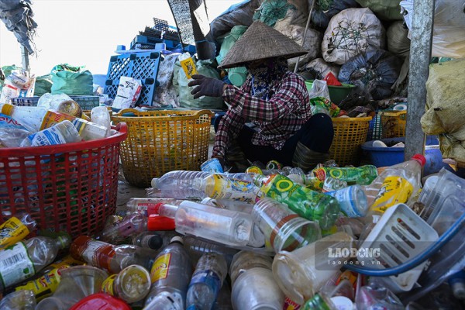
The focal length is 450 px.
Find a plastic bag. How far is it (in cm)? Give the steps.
Position in the image: (372, 72)
Edges: (339, 71), (399, 72)
Size in the image = √((399 - 339)² + (72 - 71)²) = 60 px
True size ≈ 46.7 cm
Depth = focal length × true size / size in the image = 450 × 46.7 / 60 = 350.2 cm
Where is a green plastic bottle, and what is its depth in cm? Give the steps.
Position in the image: (301, 199)
Edges: (257, 177), (337, 217)
Size in the image = √((337 - 257)² + (217 - 177)²) = 89 px
True size ≈ 29.1 cm
Depth = focal length × true size / size in the image = 450 × 29.1 / 89 = 147.1 cm
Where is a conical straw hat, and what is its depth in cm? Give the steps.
Position in the image: (260, 46)
Edges: (225, 56), (301, 46)
Size in the image = √((301 - 225)² + (56 - 46)²) = 77 px
True size ≈ 40.1 cm
Depth = focal length × true size / size in the image = 450 × 40.1 / 77 = 234.4 cm
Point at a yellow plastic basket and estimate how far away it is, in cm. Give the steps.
Position in the image: (162, 142)
Edges: (120, 155), (209, 129)
Size in the image = √((209 - 120)² + (155 - 129)²) = 93 px
True size ≈ 47.8 cm
Depth = focal length × true size / size in the image = 450 × 47.8 / 93 = 231.3 cm
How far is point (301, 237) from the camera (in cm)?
136.3
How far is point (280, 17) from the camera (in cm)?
397.9
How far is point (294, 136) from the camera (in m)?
2.445
